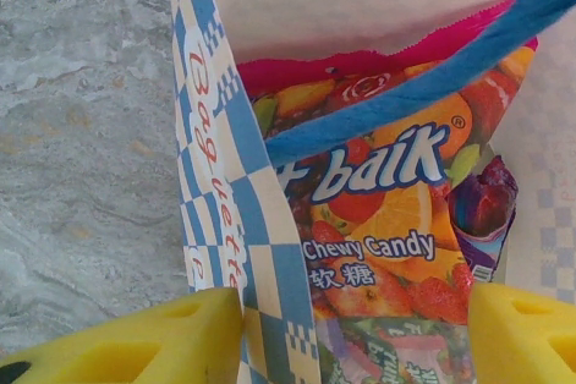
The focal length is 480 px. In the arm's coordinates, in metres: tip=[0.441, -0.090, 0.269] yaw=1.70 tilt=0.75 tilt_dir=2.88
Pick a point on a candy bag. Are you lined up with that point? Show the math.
Candy bag: pixel (389, 202)
Where the gripper would land if lowered vertically: (228, 263)
Offset right in the picture ≈ 0.045 m
Offset up in the picture ≈ 0.029 m
Picture right, in the arm's axes = (cos(yaw), sin(yaw)) = (cos(1.70), sin(1.70)) = (-0.129, 0.992)
Picture up, in the arm's axes = (-sin(yaw), cos(yaw)) = (-0.992, -0.129)
Move = offset right × picture right + offset up × picture up = 0.045 × (-0.129, 0.992) + 0.029 × (-0.992, -0.129) = (-0.035, 0.041) m
New position = tip + move = (0.441, -0.090) + (-0.035, 0.041) = (0.406, -0.049) m
Distance to move = √((-0.035)² + 0.041²) = 0.054 m
Lined up (within 0.02 m)? 0.054 ≥ 0.02, so no
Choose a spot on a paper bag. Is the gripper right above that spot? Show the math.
Paper bag: pixel (232, 202)
Where the gripper would land if lowered vertically: (228, 263)
Offset right in the picture ≈ -0.022 m
Offset up in the picture ≈ 0.021 m
Picture right, in the arm's axes = (cos(yaw), sin(yaw)) = (cos(1.70), sin(1.70)) = (-0.129, 0.992)
Picture up, in the arm's axes = (-sin(yaw), cos(yaw)) = (-0.992, -0.129)
Move = offset right × picture right + offset up × picture up = -0.022 × (-0.129, 0.992) + 0.021 × (-0.992, -0.129) = (-0.018, -0.025) m
New position = tip + move = (0.441, -0.090) + (-0.018, -0.025) = (0.423, -0.115) m
Distance to move = √((-0.018)² + (-0.025)²) = 0.031 m
Lined up (within 0.02 m)? 0.031 ≥ 0.02, so no
